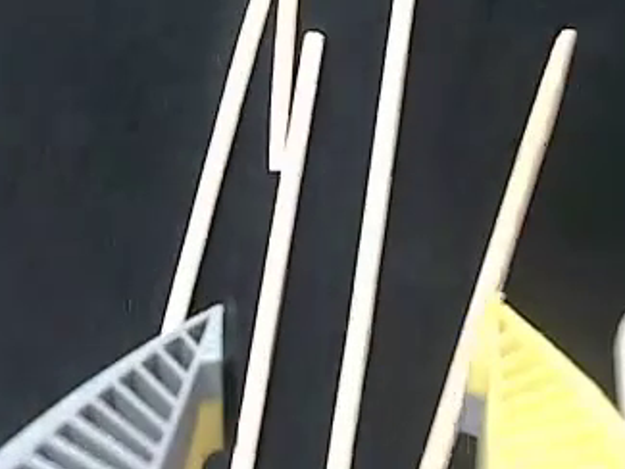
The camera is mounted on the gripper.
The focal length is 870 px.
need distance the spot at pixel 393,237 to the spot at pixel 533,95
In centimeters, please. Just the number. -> 5.6
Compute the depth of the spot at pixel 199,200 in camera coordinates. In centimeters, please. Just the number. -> 24.9
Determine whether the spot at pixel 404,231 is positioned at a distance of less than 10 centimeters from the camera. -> no
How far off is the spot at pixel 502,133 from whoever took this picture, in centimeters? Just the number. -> 24.7
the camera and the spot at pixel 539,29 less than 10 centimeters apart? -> no
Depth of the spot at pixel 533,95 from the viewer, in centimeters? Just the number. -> 24.7
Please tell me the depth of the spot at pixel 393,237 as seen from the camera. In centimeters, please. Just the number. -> 24.8
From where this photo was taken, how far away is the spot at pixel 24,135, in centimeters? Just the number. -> 25.3
